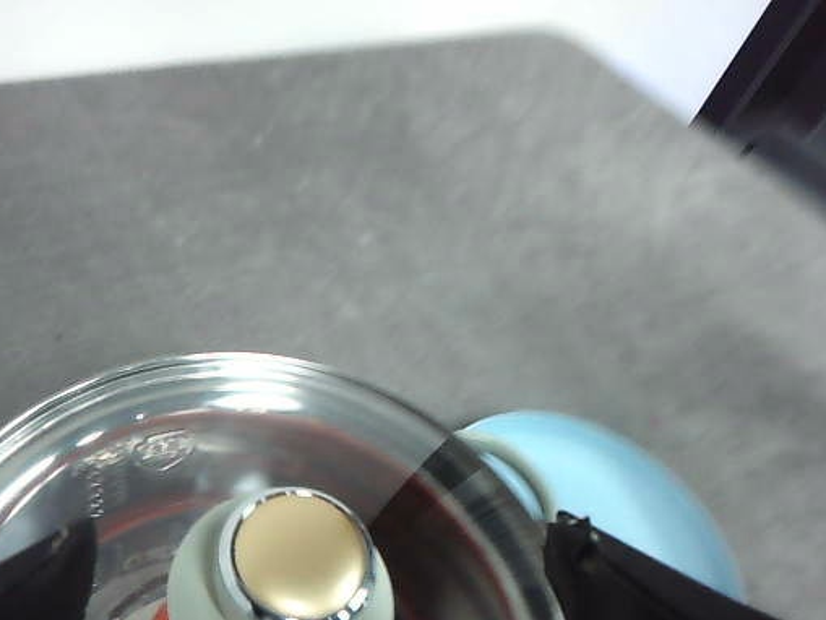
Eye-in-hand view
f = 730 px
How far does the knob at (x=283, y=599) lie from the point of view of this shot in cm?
20.2 cm.
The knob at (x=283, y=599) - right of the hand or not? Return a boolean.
False
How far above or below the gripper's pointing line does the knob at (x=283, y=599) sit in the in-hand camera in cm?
Down by 5.3 cm.
